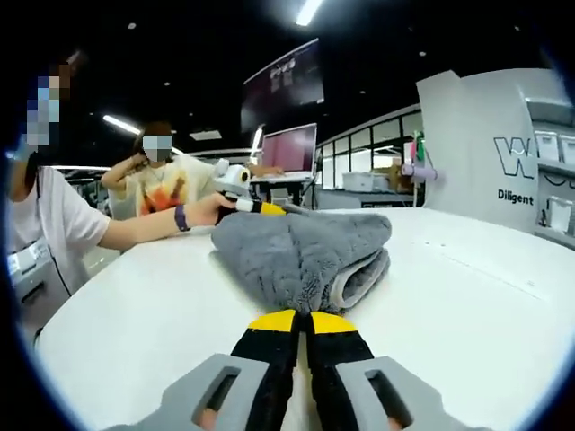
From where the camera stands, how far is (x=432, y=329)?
0.110 meters

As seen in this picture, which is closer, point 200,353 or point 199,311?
point 200,353

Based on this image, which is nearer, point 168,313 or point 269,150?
point 168,313

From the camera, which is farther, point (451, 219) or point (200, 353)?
point (451, 219)

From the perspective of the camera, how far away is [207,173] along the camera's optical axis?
3.037ft

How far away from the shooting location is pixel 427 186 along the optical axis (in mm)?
2161

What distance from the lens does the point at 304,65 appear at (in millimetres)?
600

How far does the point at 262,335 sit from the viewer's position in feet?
0.275

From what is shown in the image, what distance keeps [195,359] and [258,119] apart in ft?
3.326

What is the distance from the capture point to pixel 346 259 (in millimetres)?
151

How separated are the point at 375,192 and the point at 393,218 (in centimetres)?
187.8

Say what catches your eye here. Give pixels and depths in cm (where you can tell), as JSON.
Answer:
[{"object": "pale printed shirt", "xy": [165, 192], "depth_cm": 79.6}, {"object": "forearm", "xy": [126, 232]}, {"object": "towel", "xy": [301, 247]}, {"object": "monitor", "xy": [290, 147], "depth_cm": 85.4}]

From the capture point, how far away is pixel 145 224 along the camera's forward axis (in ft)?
1.160

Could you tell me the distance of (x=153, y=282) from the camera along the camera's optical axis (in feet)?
0.618

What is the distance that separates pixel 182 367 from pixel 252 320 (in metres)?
0.075

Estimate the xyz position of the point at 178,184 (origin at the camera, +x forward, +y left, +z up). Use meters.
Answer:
(0.833, 0.630, 0.214)

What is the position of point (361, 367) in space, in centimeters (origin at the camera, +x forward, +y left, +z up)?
(6.0, -2.6, -6.0)

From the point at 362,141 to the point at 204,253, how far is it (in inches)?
204.73
